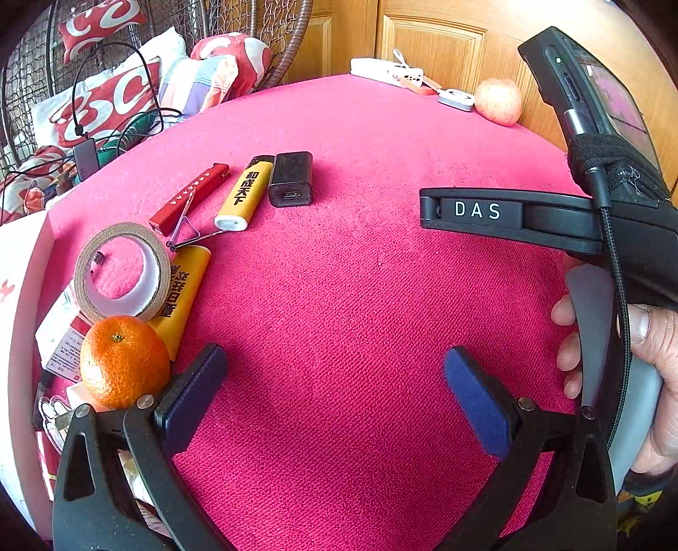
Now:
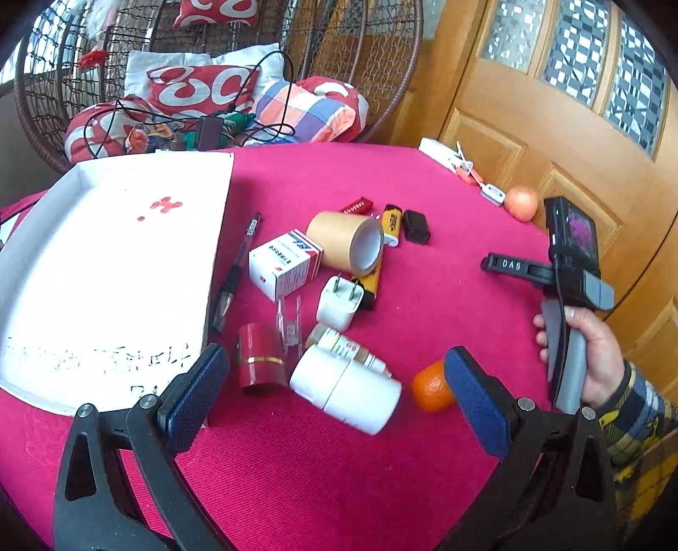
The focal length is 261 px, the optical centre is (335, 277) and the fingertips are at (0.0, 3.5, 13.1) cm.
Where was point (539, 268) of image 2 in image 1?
[555, 211]
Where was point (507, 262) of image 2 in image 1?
[467, 205]
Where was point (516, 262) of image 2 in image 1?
[488, 203]
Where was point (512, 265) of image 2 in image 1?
[480, 209]
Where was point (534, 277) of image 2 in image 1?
[545, 238]
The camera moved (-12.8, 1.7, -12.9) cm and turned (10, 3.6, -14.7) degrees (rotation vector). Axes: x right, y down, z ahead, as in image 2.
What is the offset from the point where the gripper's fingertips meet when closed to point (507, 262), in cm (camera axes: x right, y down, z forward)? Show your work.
Match in image 1: (467, 205)
Lens distortion: too large to triangulate
Estimated depth ≈ 22.4 cm
Right of the camera ≈ 17.6 cm
Down from the camera ≈ -1.5 cm
From the fingertips = (right, down, depth) − fingertips = (17.6, -1.5, 22.4) − (0.0, 3.5, 13.1) = (17.6, -5.0, 9.3) cm
Between the fingers? no
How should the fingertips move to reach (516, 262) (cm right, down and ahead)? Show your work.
Match in image 1: (488, 203)
Lens distortion: too large to triangulate
Estimated depth ≈ 21.6 cm
Right of the camera ≈ 18.1 cm
Down from the camera ≈ -1.5 cm
From the fingertips = (right, down, depth) − fingertips = (18.1, -1.5, 21.6) − (0.0, 3.5, 13.1) = (18.1, -5.0, 8.5) cm
Between the fingers? no
